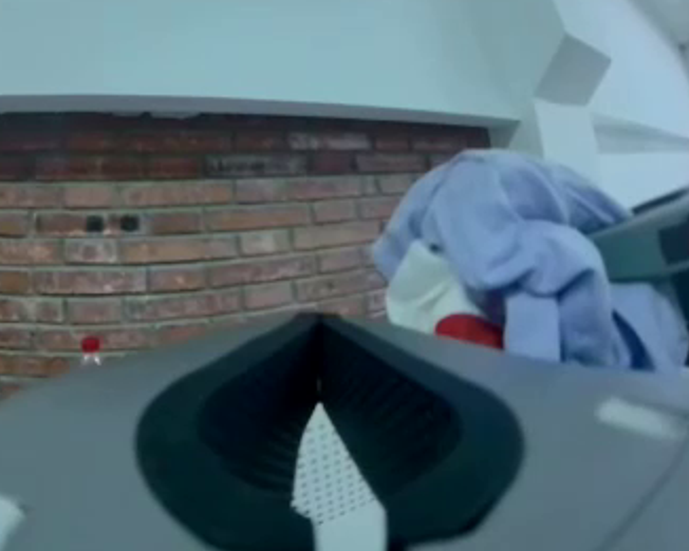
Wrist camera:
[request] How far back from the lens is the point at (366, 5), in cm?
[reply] 56.3
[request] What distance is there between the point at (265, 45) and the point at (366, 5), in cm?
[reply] 29.8
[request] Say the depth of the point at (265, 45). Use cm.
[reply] 48.3
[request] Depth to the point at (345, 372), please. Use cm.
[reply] 10.7
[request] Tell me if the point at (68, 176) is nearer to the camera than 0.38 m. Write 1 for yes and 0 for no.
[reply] 0
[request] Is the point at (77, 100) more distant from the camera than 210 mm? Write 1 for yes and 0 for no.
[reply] 1
